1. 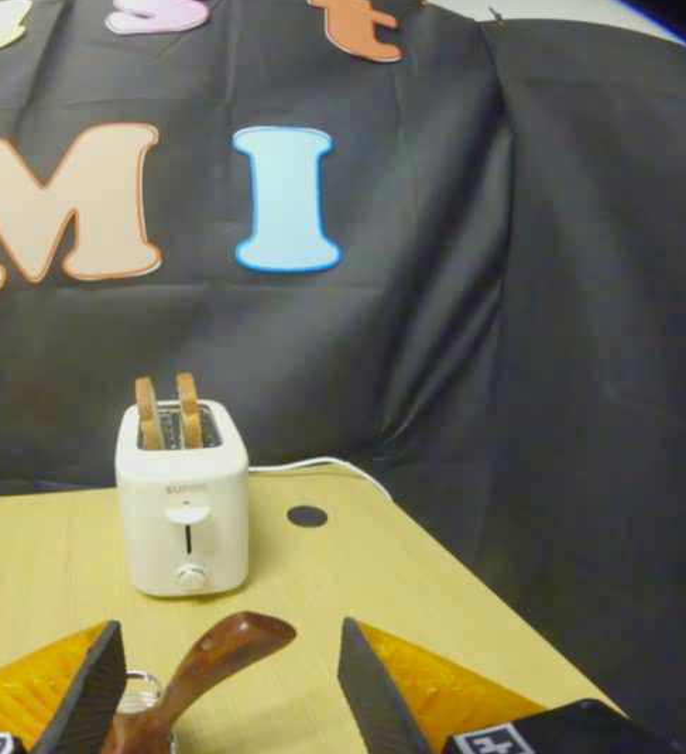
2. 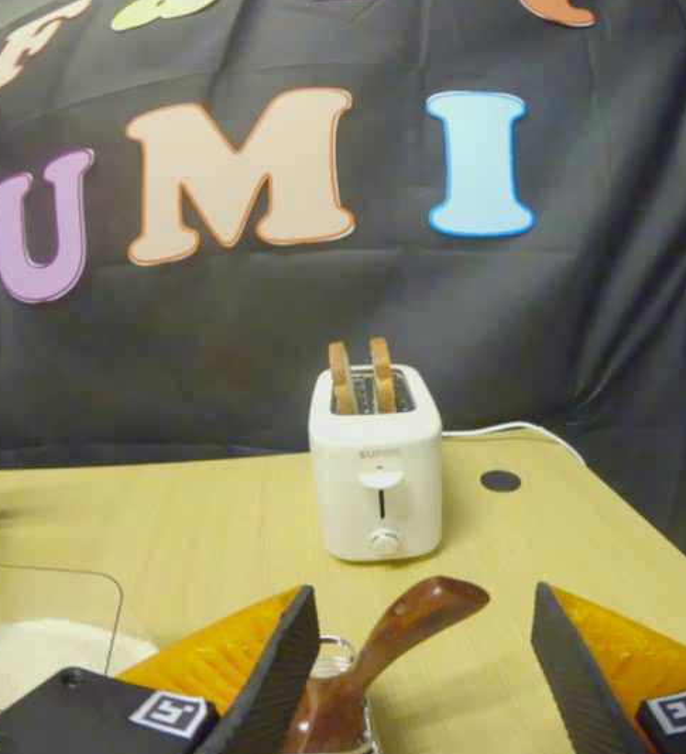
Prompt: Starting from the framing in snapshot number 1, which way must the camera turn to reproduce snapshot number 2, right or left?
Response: left

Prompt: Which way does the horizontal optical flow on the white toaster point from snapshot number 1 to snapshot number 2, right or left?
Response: right

